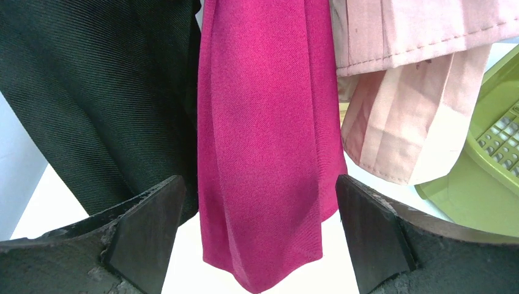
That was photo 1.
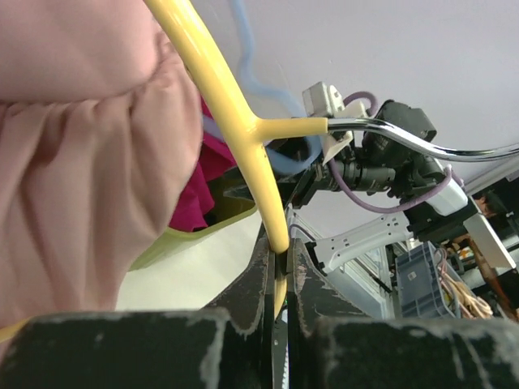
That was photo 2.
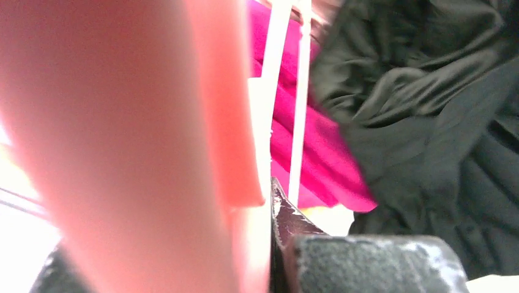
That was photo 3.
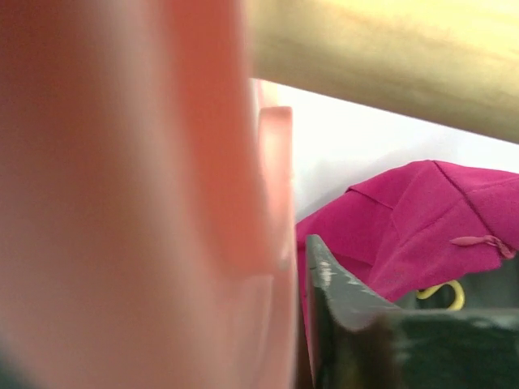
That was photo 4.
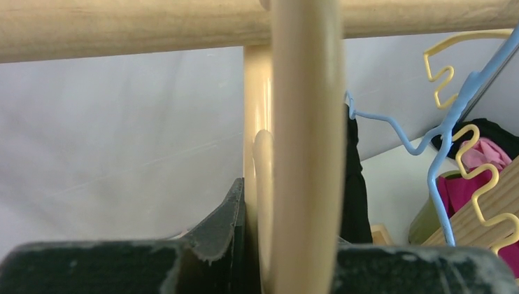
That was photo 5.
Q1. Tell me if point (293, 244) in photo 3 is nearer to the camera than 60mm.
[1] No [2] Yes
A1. 2

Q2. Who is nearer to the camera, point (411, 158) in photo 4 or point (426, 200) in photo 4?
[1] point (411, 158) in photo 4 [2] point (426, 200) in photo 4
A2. 2

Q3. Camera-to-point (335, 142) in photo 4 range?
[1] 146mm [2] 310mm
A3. 2

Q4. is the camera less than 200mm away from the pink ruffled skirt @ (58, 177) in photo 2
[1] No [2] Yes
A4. 2

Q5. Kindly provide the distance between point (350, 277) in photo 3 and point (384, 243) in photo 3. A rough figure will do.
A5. 7mm.

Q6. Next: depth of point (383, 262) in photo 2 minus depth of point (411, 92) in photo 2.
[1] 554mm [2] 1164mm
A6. 1

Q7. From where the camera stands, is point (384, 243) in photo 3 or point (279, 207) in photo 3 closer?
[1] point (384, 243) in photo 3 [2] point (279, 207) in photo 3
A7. 1

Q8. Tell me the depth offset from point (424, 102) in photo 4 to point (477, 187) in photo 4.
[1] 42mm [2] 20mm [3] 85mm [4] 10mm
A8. 3

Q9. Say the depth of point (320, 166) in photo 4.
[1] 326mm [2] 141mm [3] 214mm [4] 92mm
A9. 1

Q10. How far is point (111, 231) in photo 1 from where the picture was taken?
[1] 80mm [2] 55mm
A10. 1

